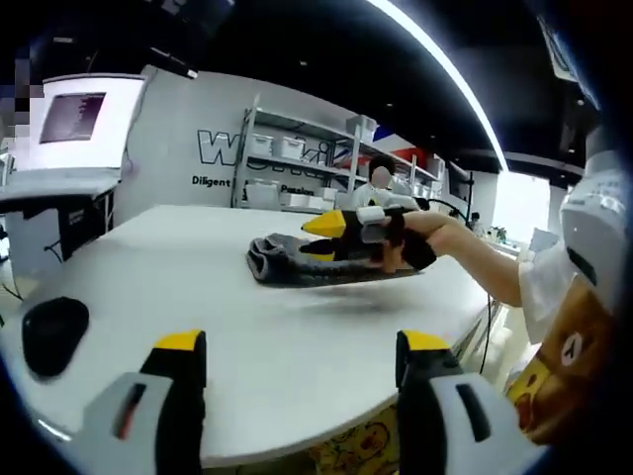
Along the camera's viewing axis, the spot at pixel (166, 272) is 24.9 cm out.
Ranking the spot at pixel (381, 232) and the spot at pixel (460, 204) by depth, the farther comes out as the spot at pixel (460, 204).
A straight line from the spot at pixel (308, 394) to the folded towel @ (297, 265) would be 19.6 cm long.
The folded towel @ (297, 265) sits 29.7 cm from the camera.
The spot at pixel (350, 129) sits 294.8 cm from the camera.
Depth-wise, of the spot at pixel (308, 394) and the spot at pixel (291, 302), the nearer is the spot at pixel (308, 394).
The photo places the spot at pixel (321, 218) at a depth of 27.3 cm.
